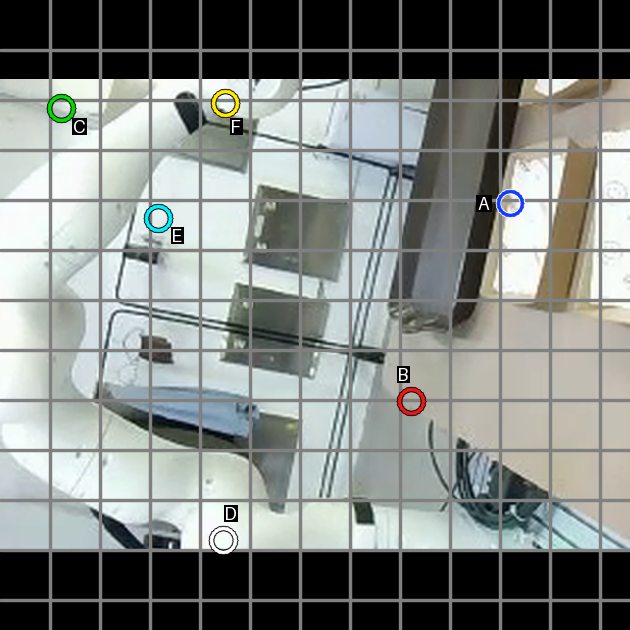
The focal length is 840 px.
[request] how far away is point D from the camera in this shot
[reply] approximately 91.6 cm
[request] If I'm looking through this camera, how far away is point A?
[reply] approximately 79.8 cm
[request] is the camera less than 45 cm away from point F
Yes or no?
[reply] no
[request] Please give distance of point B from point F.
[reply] approximately 43.5 cm
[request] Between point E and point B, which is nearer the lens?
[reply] point B
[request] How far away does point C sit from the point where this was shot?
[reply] approximately 386.0 cm
